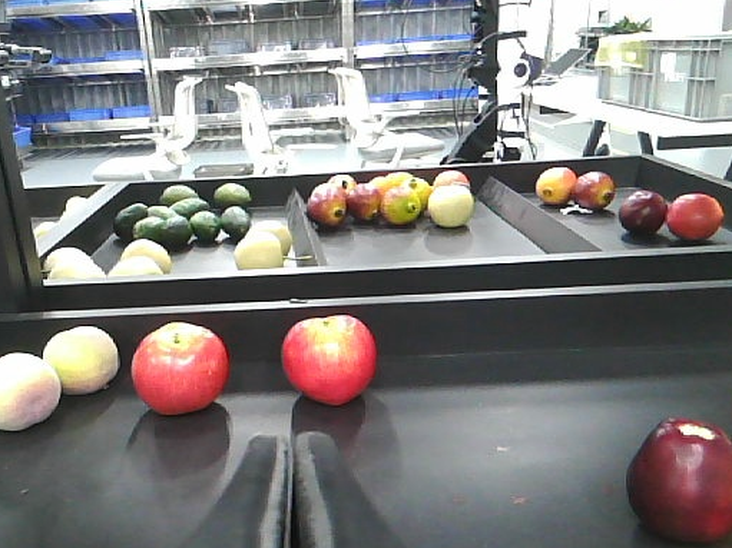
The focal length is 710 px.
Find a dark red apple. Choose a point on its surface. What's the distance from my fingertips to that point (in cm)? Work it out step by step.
Where the fingertips would meet: pixel (289, 487), depth ~ 12.0 cm
Dark red apple: pixel (688, 480), depth ~ 48.2 cm
Forward = object depth - fingertip depth = 48.2 - 12.0 = 36.2 cm
Right of the fingertips ~ 26.9 cm
Down from the fingertips ~ 8.4 cm
Total distance = sqrt(forward**2 + right**2 + down**2) = sqrt(36.2**2 + 26.9**2 + 8.4**2) = 45.9 cm
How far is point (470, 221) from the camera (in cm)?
138.8
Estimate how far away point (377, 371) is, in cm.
80.8
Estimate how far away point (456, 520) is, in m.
0.552
